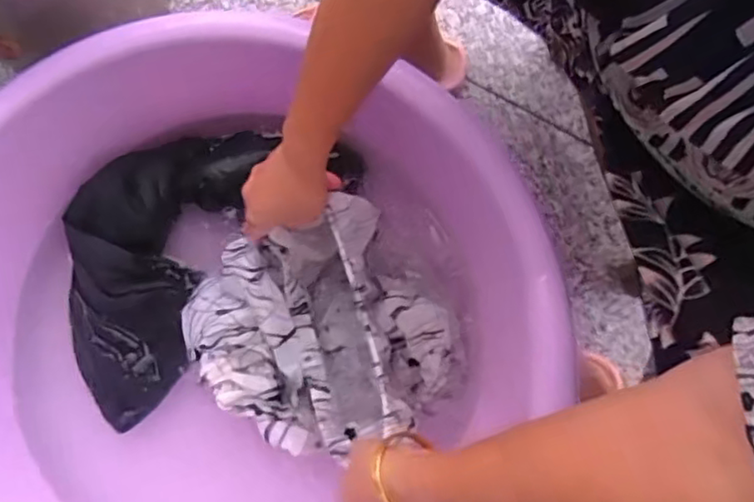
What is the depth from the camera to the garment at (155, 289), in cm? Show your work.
Opposite edges: (241, 131), (118, 432)
Real size across the line of sight: about 33.3 cm
Apparent size = sqrt((241 - 118)^2 + (432 - 131)^2) = 325 px
Focal length: about 630 px
Distance from the camera = focal length * real size / apparent size = 630 * 33.3 / 325 = 64.6 cm
